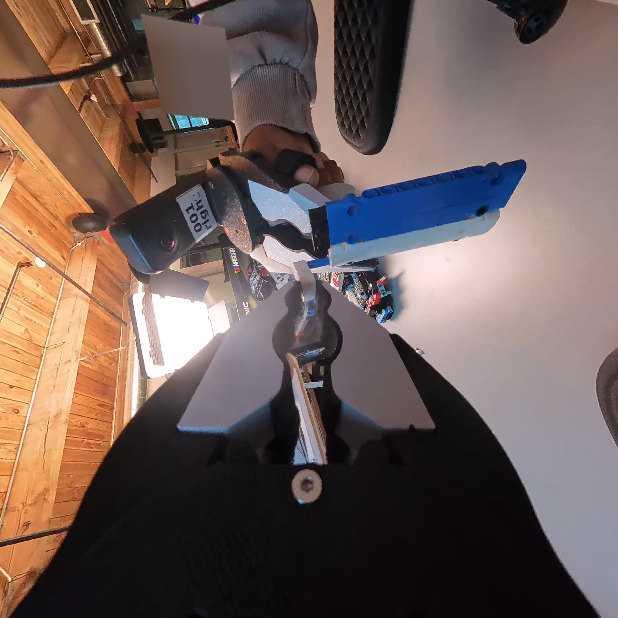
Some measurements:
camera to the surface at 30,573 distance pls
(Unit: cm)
208 centimetres
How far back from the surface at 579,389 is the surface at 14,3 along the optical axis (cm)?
333 centimetres
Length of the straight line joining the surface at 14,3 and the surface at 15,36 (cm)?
173 centimetres
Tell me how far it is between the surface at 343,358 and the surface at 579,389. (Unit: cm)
18 centimetres
